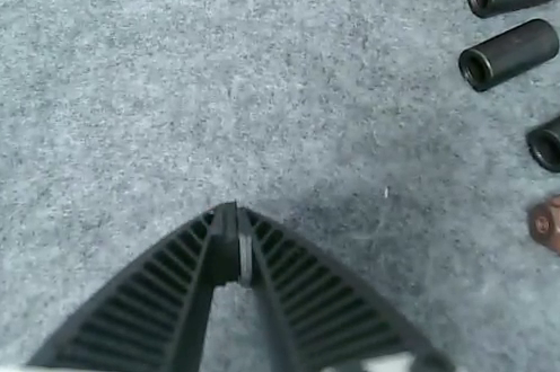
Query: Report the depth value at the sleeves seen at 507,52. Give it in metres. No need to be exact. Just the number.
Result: 0.19
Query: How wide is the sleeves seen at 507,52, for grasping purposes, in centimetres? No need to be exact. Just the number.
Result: 2
